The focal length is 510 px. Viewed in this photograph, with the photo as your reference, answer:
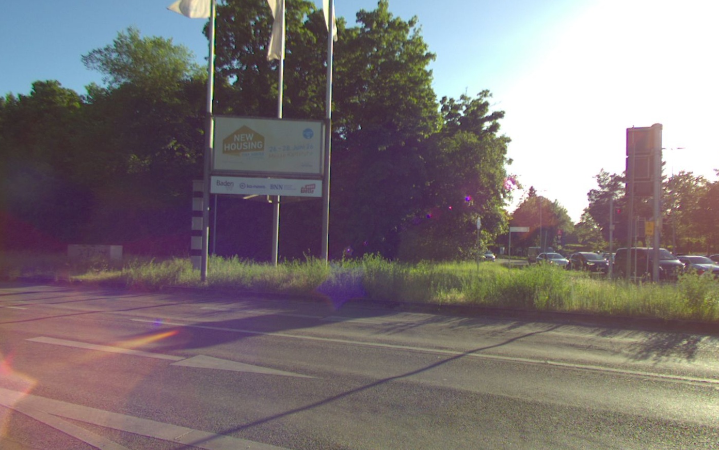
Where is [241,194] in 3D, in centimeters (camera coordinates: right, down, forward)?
(-317, -80, 1407)

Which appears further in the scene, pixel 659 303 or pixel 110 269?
pixel 110 269

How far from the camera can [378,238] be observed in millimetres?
32163

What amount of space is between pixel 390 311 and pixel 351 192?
23366 millimetres

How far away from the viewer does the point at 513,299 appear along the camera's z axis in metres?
10.5

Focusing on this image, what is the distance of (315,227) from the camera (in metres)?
31.2

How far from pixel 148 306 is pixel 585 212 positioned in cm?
7349

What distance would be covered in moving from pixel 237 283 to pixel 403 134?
20387mm

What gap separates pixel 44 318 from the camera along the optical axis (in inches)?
382

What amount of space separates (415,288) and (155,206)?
94.2 feet

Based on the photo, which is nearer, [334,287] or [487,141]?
[334,287]

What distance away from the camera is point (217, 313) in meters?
10.1

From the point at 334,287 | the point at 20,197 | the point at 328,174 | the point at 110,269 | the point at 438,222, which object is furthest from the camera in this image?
the point at 20,197

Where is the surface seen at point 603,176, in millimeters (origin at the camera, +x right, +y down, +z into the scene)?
(34766, -6636, 72044)

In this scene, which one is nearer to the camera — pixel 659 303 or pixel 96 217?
pixel 659 303

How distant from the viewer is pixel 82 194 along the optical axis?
137 feet

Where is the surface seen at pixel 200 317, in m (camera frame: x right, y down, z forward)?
(-2.99, 1.69, 9.82)

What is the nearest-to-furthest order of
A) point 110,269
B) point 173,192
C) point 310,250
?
1. point 110,269
2. point 310,250
3. point 173,192

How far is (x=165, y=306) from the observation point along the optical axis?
11.0 m

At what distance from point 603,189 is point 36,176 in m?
67.5

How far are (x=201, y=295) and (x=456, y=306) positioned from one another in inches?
255

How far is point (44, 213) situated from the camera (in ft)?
130

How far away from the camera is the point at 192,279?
14150 millimetres
